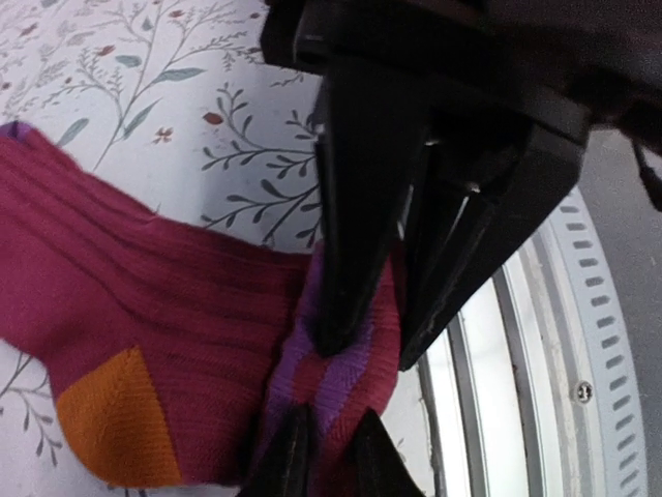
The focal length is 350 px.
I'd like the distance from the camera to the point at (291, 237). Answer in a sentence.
The distance between the lens and the point at (291, 237) is 13.7 centimeters.
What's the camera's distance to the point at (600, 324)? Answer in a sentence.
Along the camera's viewing axis, the point at (600, 324) is 13.9 centimeters out.
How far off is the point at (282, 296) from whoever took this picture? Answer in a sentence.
The range from the camera to the point at (282, 296) is 11.9 centimeters.
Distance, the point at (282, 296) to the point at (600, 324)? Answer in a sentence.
The vector from the point at (282, 296) to the point at (600, 324) has a length of 15.7 centimeters.
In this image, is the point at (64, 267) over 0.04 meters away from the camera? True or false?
true
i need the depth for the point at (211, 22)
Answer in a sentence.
In this image, the depth of the point at (211, 22) is roughly 19.2 centimeters.
